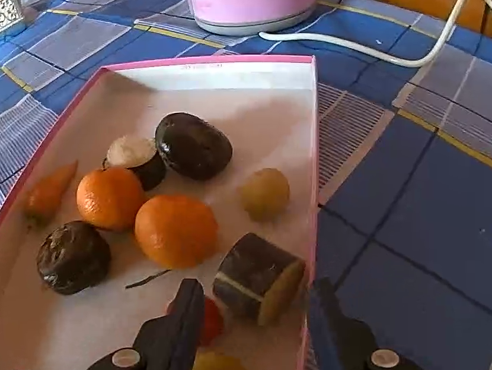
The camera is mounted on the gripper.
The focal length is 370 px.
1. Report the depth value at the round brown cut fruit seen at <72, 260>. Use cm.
16.6 cm
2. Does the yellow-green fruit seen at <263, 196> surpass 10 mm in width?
Yes
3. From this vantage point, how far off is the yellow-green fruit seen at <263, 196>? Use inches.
7.5 in
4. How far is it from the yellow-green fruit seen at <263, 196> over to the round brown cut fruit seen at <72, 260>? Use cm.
10.5 cm
